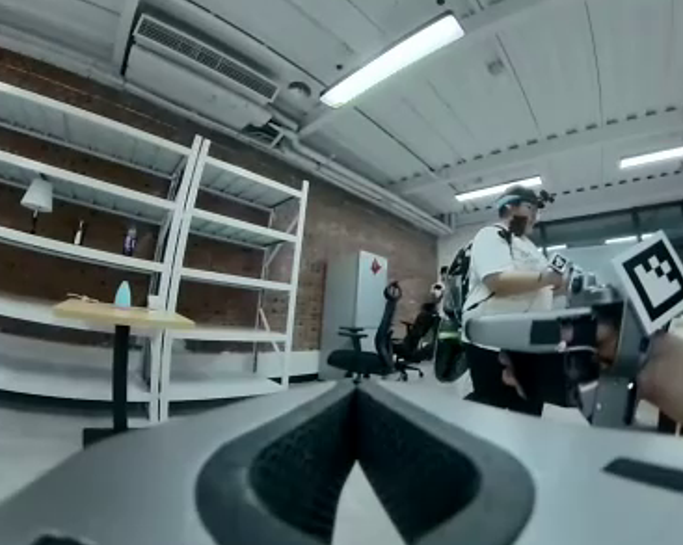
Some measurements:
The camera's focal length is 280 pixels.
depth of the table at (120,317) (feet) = 3.4
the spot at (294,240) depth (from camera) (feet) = 7.9
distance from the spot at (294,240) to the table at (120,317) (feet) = 5.1
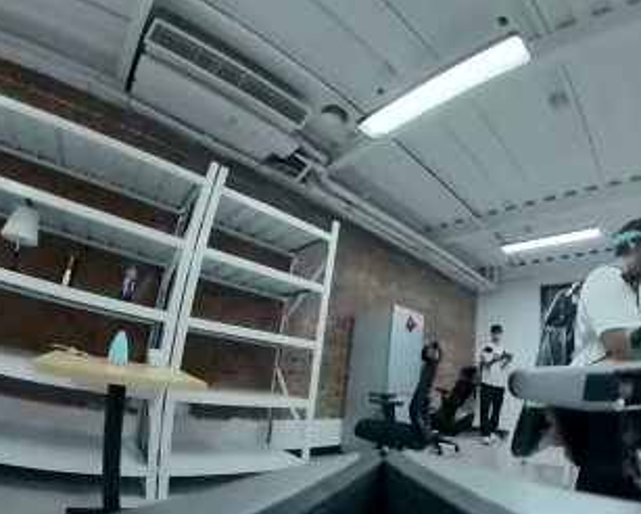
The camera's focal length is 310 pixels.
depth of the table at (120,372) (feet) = 3.3
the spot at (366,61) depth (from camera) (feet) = 6.9
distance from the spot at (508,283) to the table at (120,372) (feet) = 18.2
